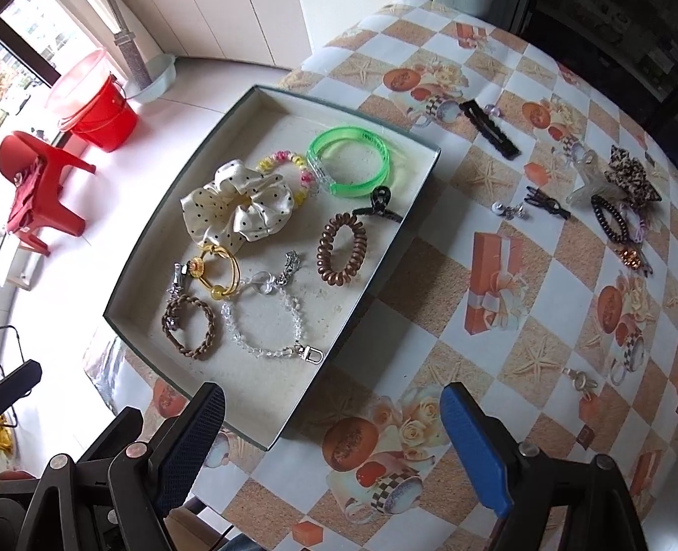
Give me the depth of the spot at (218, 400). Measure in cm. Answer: 10.3
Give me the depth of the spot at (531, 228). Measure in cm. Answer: 25.5
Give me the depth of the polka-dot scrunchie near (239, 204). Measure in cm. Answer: 26.0
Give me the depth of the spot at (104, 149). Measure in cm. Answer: 107.0
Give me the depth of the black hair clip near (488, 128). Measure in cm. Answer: 28.1
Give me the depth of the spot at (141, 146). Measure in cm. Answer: 106.7
